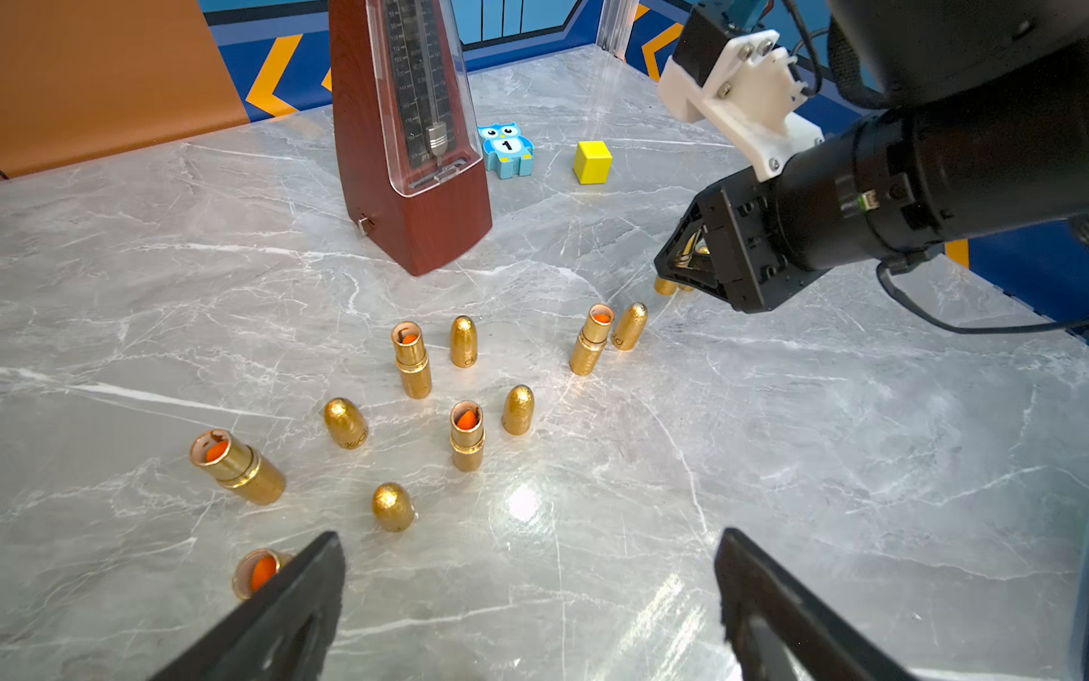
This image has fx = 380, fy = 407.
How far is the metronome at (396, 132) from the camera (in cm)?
28.3
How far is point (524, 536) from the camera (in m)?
0.218
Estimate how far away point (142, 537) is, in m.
0.196
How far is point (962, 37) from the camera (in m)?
0.111
